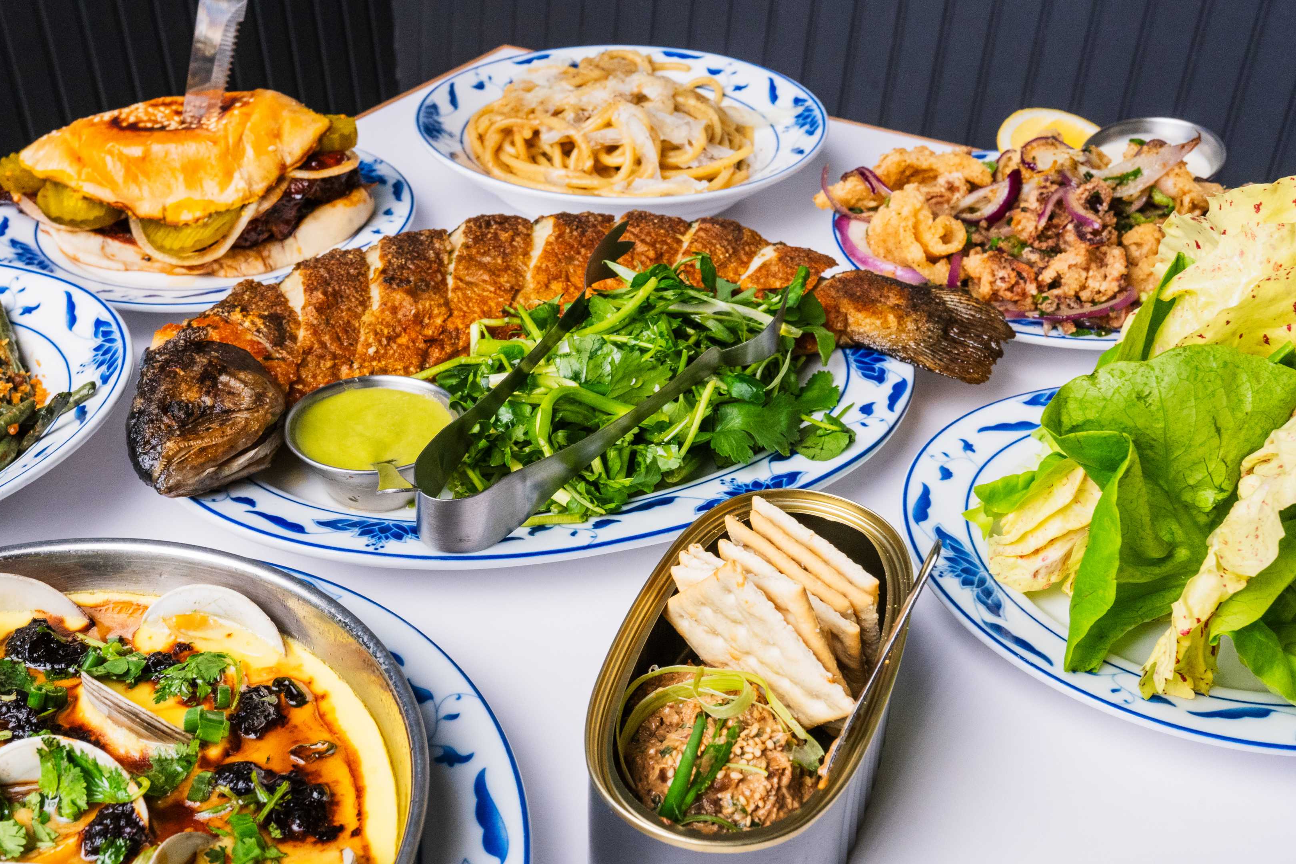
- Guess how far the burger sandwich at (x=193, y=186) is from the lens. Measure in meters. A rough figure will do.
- Roughly 0.76 m
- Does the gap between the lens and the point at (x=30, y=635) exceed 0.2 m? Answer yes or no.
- Yes
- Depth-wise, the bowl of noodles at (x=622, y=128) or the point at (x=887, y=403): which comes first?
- The point at (x=887, y=403)
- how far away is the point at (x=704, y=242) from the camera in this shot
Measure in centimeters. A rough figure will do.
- Roughly 70 cm
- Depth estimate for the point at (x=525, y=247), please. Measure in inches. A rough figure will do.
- Roughly 28 in
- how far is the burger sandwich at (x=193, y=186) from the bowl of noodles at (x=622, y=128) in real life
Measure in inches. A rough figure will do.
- Roughly 11 in
